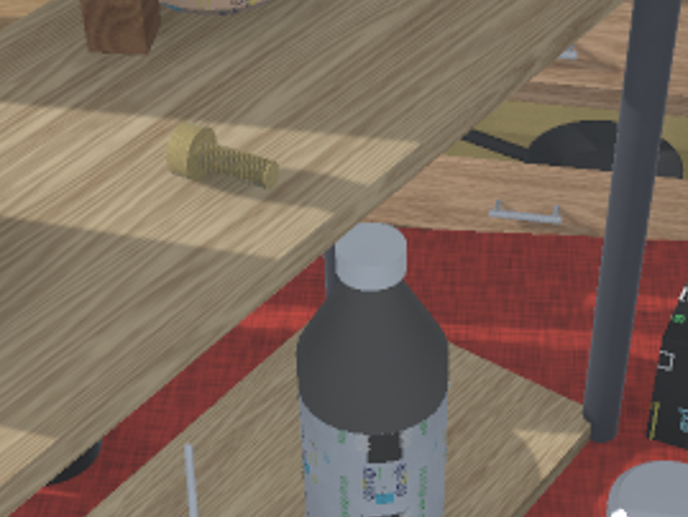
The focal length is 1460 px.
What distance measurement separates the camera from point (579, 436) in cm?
80.0

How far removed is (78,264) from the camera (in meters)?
0.477

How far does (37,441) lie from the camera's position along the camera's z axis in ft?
1.360

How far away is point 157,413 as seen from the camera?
84.0cm

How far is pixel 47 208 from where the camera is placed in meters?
0.501
